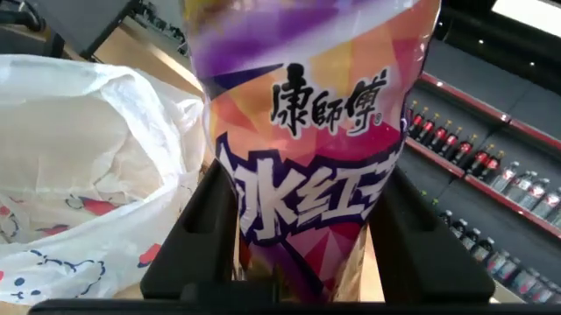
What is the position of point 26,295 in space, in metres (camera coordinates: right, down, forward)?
(-0.195, 0.108, 0.220)

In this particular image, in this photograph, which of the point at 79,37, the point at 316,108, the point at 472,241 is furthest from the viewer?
the point at 472,241

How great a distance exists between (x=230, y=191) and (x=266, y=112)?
3.9 centimetres

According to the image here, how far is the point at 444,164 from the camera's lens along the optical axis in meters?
1.698

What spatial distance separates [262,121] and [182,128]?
0.368 meters

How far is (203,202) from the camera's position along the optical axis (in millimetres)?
90

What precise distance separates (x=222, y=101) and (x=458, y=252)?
0.070 meters

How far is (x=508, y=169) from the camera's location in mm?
1634

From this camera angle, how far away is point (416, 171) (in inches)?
78.12

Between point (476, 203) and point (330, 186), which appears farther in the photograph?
point (476, 203)

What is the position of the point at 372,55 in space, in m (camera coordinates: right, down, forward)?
(0.019, -0.020, 0.058)

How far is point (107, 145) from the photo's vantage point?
45.1 centimetres

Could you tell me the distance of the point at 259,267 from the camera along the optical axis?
88 millimetres

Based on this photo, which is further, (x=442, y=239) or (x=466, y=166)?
(x=466, y=166)

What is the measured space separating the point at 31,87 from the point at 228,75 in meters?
0.401

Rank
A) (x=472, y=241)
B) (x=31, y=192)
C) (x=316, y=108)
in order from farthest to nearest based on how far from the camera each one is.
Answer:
(x=472, y=241) → (x=31, y=192) → (x=316, y=108)

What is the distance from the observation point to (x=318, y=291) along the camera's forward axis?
0.090m

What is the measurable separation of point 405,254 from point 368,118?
37 mm

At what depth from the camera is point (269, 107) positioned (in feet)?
0.207

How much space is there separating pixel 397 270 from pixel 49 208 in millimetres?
380

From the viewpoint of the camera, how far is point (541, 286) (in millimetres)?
1491

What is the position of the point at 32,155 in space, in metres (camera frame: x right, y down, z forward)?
(-0.320, -0.001, 0.369)

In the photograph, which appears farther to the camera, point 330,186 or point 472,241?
point 472,241
